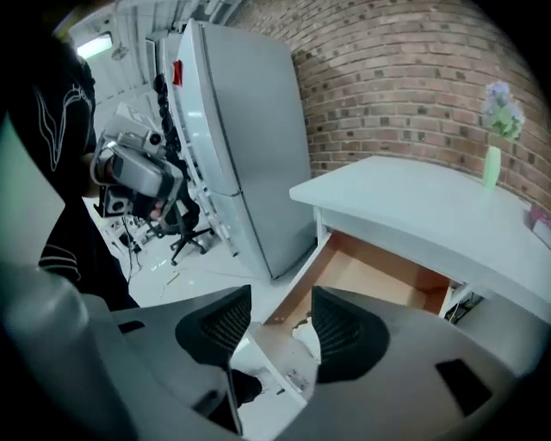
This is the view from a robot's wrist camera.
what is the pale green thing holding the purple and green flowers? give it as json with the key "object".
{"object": "vase"}
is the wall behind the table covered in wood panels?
no, it's a brick wall.
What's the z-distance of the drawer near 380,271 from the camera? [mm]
285 mm.
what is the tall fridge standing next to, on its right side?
the fridge is next to a white table with a drawer.
